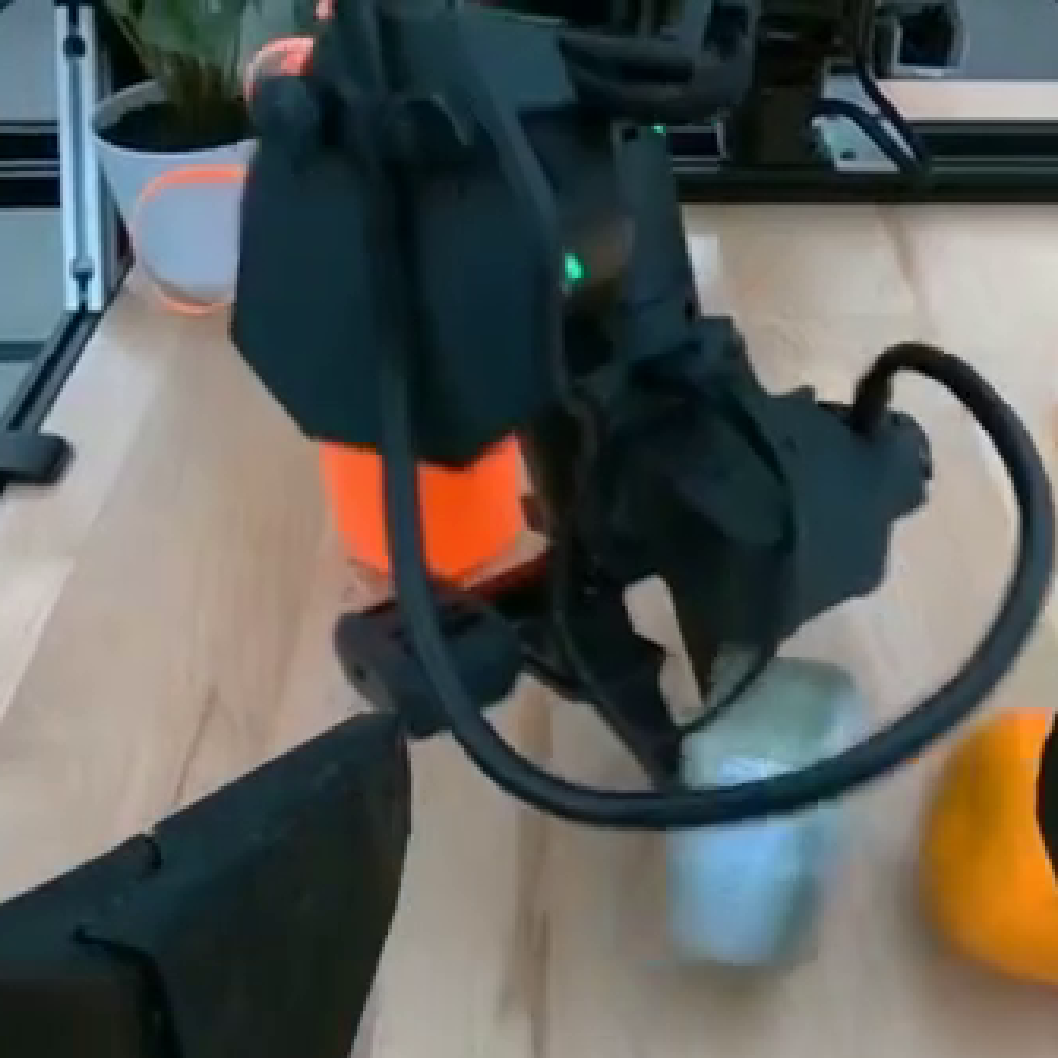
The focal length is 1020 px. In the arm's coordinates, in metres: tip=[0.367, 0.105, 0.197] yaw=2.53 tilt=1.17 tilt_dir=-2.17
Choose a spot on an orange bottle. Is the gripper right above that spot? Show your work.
Orange bottle: pixel (472, 516)
Where the gripper would land: below the picture
Gap right in the picture ≈ -0.071 m
Gap up in the picture ≈ 0.220 m
Picture right, in the arm's axes = (cos(yaw), sin(yaw)) = (cos(2.53), sin(2.53)) = (-0.819, 0.574)
Picture up, in the arm's axes = (-sin(yaw), cos(yaw)) = (-0.574, -0.819)
Move = gap right * picture right + gap up * picture up = -0.071 * (-0.819, 0.574) + 0.220 * (-0.574, -0.819) = (-0.068, -0.221) m
Goal = tip + move = (0.367, 0.105) + (-0.068, -0.221) = (0.299, -0.116) m
Distance to move = sqrt((-0.068)^2 + (-0.221)^2) = 0.231 m
Lined up (within 0.02 m)? 0.231 >= 0.02, so no
